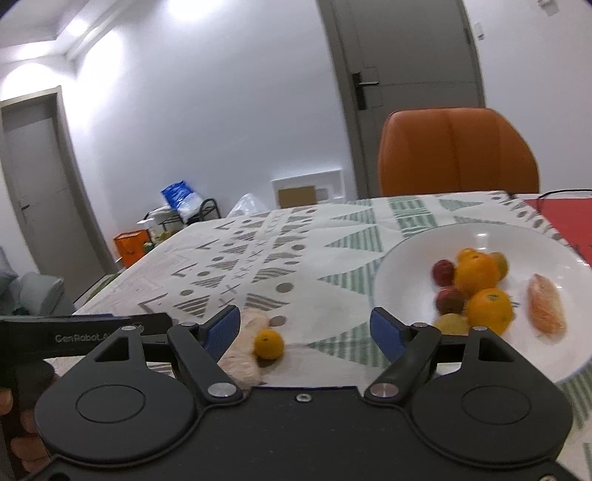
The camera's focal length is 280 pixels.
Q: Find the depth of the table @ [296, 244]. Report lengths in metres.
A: 0.382 metres
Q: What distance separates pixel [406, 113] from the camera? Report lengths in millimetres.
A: 655 millimetres
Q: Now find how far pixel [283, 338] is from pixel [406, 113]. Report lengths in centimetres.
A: 67.6 centimetres
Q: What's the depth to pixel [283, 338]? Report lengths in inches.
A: 9.1 inches
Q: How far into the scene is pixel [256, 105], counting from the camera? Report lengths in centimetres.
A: 157.1 centimetres
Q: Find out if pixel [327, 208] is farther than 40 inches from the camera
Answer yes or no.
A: no
